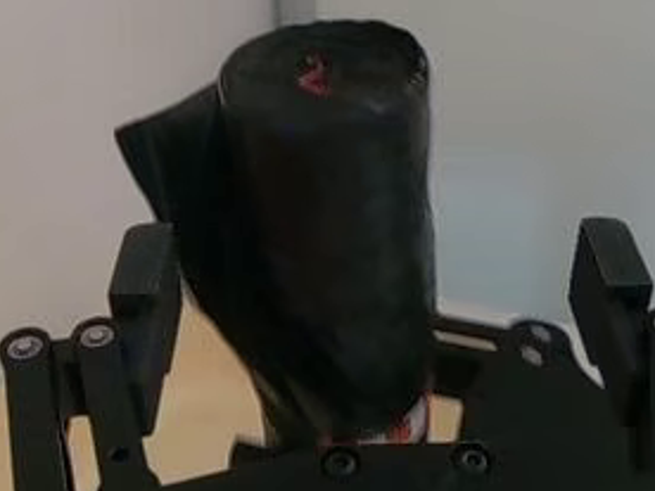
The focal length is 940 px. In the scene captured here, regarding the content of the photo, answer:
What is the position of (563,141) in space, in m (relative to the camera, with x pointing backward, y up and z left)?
(-0.678, 0.077, -0.174)

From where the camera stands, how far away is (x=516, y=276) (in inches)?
29.03

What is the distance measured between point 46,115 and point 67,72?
0.087 ft

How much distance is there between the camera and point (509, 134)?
27.12 inches

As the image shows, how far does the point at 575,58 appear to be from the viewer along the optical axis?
2.124 feet

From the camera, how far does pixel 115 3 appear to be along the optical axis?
1.721 ft

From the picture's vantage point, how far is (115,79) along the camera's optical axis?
0.55 meters

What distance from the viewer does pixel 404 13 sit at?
0.67m

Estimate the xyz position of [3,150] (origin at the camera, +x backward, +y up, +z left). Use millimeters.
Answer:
(-480, 49, 164)

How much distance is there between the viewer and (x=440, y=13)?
662 mm

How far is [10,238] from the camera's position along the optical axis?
503mm

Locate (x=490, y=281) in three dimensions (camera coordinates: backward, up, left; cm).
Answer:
(-74.7, -2.7, -13.0)

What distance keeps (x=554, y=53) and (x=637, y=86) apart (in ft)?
0.20

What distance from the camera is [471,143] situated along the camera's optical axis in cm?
70.2

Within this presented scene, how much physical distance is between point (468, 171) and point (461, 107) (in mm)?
52
